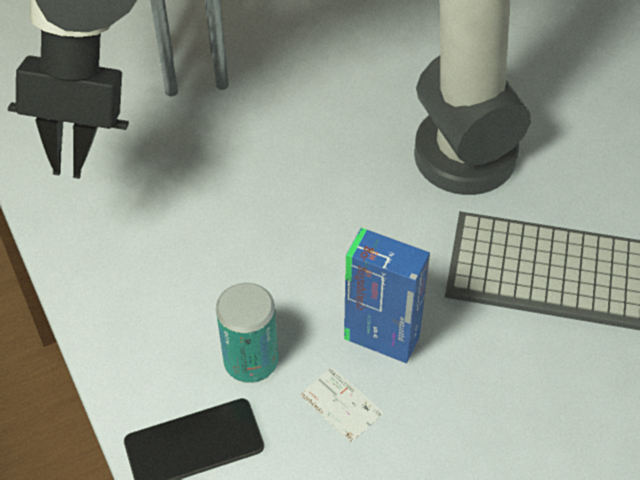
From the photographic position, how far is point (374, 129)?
1587 millimetres

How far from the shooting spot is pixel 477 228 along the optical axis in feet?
4.817

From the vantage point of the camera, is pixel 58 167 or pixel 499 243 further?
pixel 499 243

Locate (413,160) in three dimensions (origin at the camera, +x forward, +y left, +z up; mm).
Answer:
(1554, -127, 108)

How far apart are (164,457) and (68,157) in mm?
478

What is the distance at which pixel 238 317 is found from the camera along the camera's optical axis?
1264 mm

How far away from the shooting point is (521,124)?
1449 millimetres

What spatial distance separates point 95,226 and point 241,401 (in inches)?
12.94

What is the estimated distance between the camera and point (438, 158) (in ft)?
4.954

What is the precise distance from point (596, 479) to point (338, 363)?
0.323 m

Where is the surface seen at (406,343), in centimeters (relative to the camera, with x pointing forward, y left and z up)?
(133.1, -10.0, -12.0)

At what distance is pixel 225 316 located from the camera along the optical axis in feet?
4.149

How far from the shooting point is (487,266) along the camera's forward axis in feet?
4.703

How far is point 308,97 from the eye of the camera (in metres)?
1.623

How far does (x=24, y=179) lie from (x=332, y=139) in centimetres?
41.9

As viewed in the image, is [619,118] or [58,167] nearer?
[58,167]

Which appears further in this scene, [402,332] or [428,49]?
[428,49]
